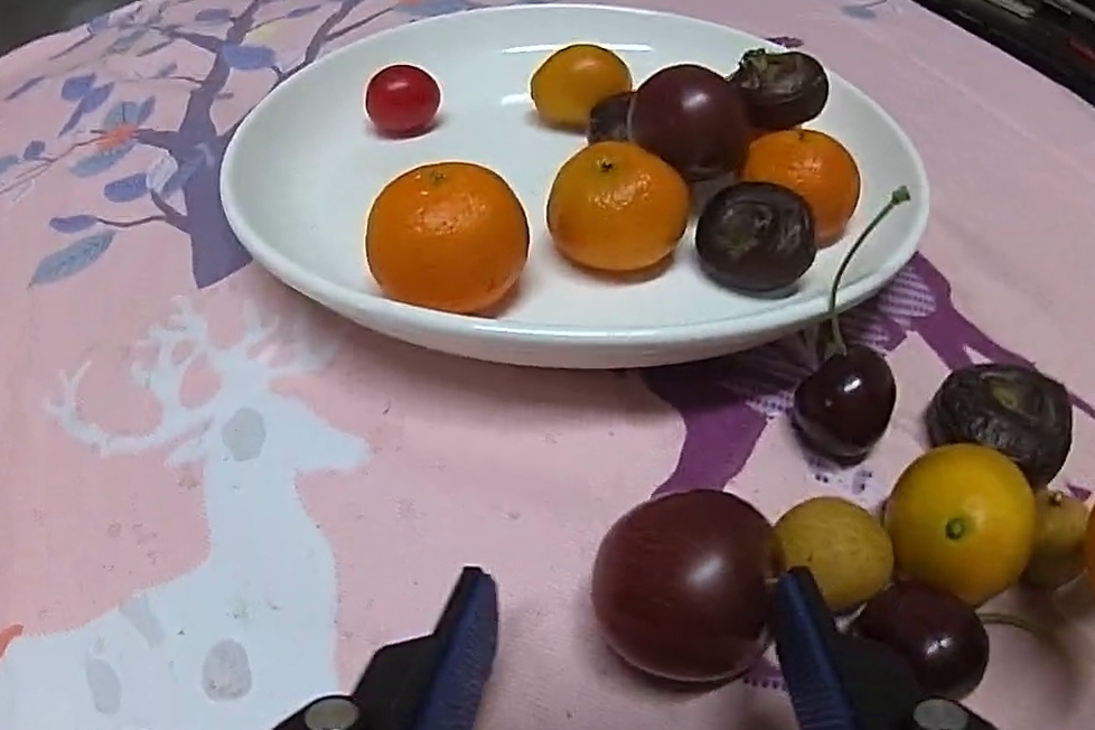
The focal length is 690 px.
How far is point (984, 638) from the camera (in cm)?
12.3
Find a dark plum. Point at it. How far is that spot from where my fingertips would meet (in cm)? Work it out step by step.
Where the fingertips would meet: at (632, 595), depth ≈ 13.1 cm
Dark plum: at (684, 583), depth ≈ 11.6 cm
Forward = object depth - fingertip depth = 11.6 - 13.1 = -1.5 cm
Right of the fingertips ≈ 0.9 cm
Down from the fingertips ≈ -0.6 cm
Total distance = √(forward² + right² + down²) = √((-1.5)² + 0.9² + (-0.6)²) = 1.8 cm
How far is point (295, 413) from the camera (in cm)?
17.1
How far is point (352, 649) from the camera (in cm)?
13.3
